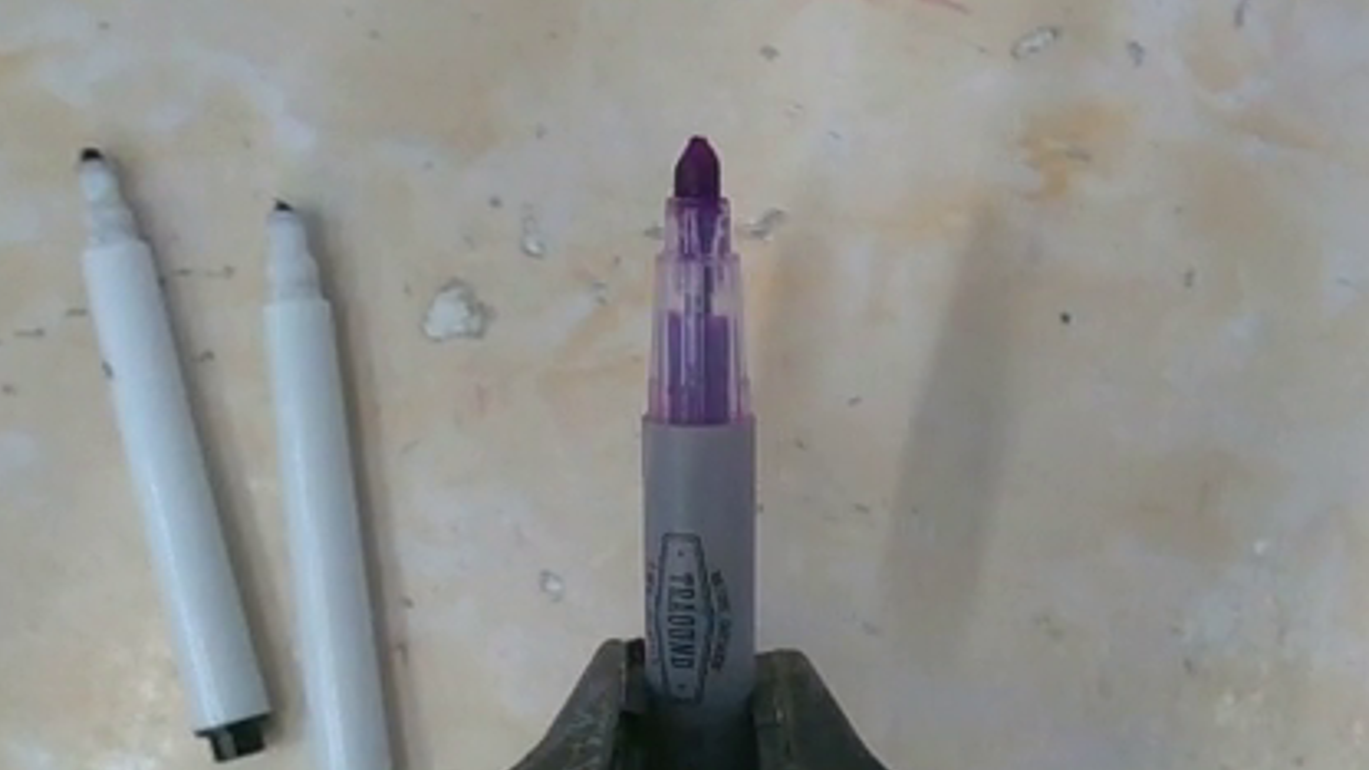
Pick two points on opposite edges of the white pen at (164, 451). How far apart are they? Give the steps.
Physical span ~ 8.5 cm
Edges: (88, 153), (242, 756)
Span in pixels = sqrt((242 - 88)**2 + (756 - 153)**2) = 622 px
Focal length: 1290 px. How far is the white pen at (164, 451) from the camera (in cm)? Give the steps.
Depth = focal length * physical span / span in pixels = 1290 * 8.5 / 622 = 17.6 cm
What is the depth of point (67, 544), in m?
0.179
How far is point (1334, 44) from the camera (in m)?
0.166
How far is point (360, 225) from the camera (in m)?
0.176
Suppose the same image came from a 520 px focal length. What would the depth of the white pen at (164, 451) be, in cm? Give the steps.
Depth = focal length * physical span / span in pixels = 520 * 8.5 / 622 = 7.1 cm
